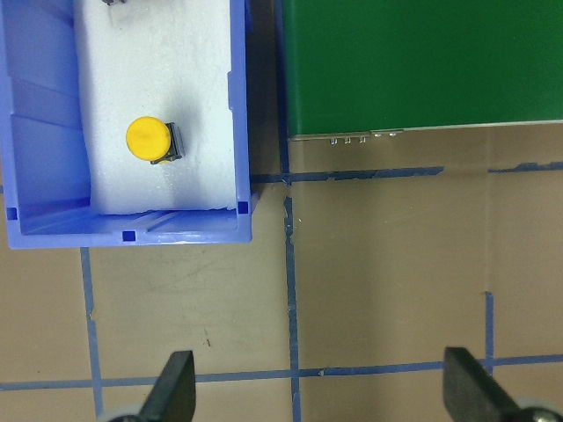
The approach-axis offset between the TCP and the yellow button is 21 cm.
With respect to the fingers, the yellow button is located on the left.
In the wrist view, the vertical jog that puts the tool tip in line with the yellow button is 10 cm up.
